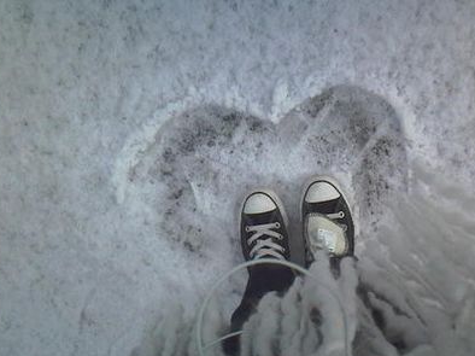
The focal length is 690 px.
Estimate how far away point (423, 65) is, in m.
1.271
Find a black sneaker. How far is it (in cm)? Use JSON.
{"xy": [327, 220], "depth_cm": 132.8}
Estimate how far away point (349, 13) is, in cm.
125.9
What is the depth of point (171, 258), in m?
1.372
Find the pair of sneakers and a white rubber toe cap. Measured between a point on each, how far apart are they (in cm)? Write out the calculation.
Pair of sneakers: at (314, 219), depth ~ 135.1 cm
White rubber toe cap: at (321, 192), depth ~ 133.5 cm
Offset across the image ~ 5.3 cm
Depth offset = 135.1 - 133.5 = 1.6 cm
Straight-line distance = sqrt(offset across the image**2 + depth offset**2) = sqrt(5.3**2 + 1.6**2) = 5.5 cm
